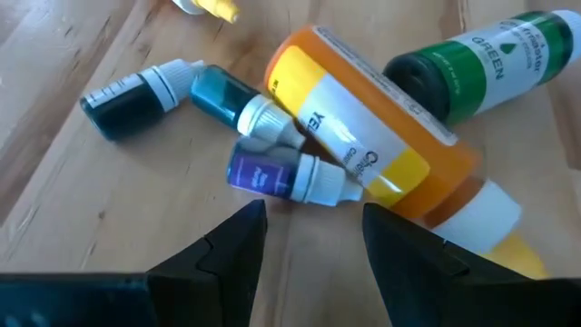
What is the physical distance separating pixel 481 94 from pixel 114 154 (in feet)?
0.47

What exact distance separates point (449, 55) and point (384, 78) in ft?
0.10

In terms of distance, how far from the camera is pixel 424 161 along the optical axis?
0.294 feet

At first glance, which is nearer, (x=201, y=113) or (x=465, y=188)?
(x=465, y=188)

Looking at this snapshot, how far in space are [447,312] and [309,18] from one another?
0.494ft

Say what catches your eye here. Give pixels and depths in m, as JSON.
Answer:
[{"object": "big yellow bottle", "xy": [381, 157], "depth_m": 0.093}, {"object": "purple vial", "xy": [283, 177], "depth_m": 0.100}, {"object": "teal vial", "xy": [229, 97], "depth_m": 0.112}, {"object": "green bottle", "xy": [480, 62], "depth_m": 0.110}]

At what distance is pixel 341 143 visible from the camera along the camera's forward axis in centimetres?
9.9

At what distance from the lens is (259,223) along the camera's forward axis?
8.9 centimetres

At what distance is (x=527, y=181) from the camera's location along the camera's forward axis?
0.433ft

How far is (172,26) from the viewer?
0.15 m

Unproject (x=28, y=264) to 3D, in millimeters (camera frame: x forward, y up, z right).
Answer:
(96, -33, -87)

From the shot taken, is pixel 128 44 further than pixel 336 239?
Yes

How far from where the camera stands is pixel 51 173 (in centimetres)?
10.9

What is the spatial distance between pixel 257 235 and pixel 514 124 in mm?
140

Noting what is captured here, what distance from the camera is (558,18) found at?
0.399 ft

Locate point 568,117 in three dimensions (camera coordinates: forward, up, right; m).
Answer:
(0.151, 0.025, 0.144)

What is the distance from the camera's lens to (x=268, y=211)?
0.11 meters

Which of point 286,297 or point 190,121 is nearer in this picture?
point 286,297
